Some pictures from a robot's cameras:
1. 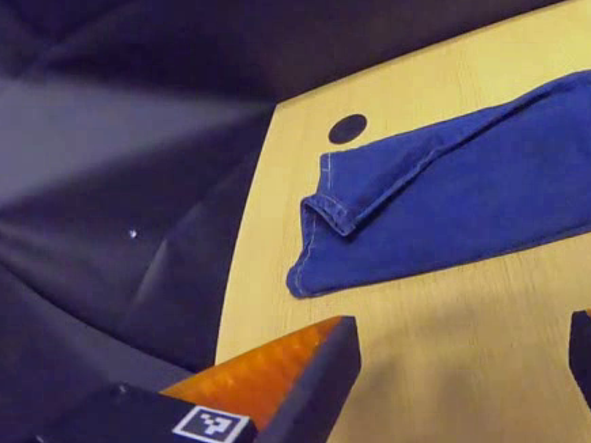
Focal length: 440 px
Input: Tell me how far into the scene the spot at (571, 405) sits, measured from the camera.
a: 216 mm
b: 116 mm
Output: a
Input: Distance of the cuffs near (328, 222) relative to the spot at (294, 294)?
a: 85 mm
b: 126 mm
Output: a
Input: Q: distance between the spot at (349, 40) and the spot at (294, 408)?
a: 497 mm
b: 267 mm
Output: a
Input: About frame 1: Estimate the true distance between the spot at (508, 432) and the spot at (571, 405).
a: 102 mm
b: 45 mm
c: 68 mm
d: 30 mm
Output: b
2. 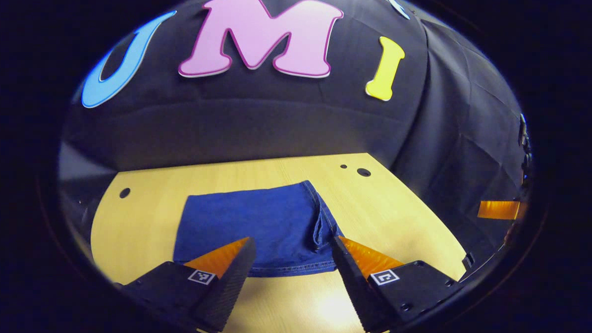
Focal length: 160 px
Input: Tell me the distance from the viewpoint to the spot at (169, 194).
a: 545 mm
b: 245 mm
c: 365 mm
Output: c
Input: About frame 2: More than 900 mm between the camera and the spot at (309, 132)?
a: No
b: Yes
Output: a
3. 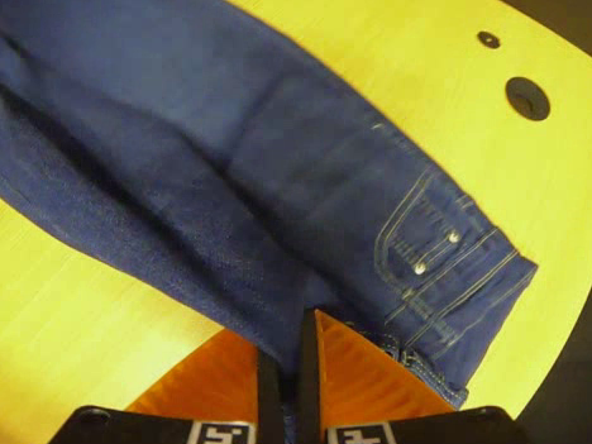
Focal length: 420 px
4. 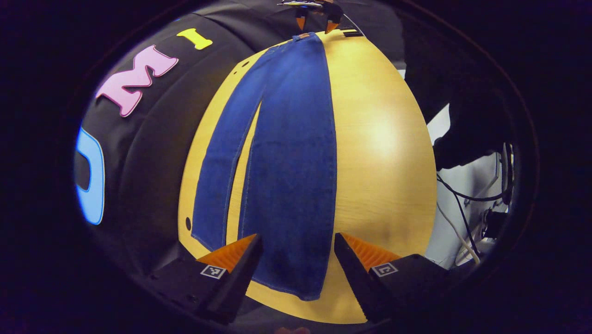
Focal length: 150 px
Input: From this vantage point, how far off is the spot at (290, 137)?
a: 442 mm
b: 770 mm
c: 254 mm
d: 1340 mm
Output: c
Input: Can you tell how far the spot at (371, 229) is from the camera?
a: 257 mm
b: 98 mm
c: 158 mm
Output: c
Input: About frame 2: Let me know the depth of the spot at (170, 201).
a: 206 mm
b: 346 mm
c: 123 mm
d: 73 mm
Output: b
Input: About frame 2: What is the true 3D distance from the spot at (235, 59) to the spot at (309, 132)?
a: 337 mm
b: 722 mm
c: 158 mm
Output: a
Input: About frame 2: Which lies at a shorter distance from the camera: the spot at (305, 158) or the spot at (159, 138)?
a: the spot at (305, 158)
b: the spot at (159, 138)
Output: b
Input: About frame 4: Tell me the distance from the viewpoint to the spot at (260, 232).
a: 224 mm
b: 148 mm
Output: a
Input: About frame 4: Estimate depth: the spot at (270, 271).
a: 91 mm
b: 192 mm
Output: b
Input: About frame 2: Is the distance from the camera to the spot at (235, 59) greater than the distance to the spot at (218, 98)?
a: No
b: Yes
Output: a
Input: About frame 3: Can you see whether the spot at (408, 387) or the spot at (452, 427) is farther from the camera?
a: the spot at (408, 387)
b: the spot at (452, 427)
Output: a
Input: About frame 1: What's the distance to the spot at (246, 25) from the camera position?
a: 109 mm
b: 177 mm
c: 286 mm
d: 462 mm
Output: d
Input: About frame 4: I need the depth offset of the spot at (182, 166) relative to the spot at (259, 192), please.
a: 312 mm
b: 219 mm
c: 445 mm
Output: b
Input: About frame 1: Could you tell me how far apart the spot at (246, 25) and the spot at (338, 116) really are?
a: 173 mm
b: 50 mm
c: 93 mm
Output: a
